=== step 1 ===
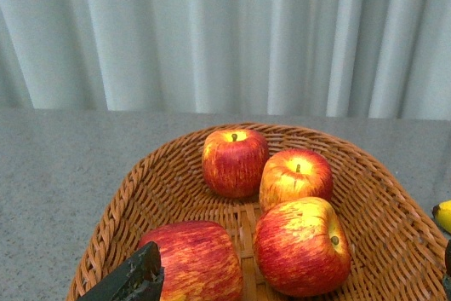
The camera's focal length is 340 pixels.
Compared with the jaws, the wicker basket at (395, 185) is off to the right.
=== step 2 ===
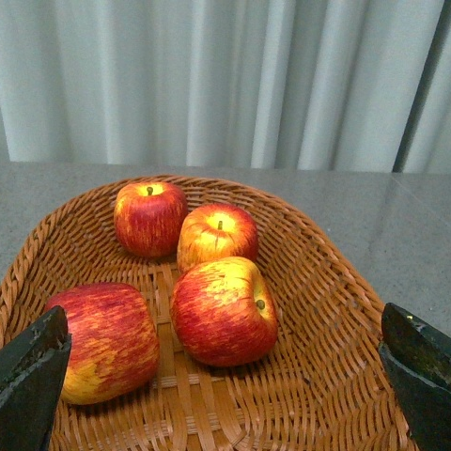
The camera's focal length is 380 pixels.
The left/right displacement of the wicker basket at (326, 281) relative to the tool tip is ninety-five millimetres right.
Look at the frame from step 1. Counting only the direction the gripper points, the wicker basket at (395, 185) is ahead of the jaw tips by one hundred sixty-nine millimetres.
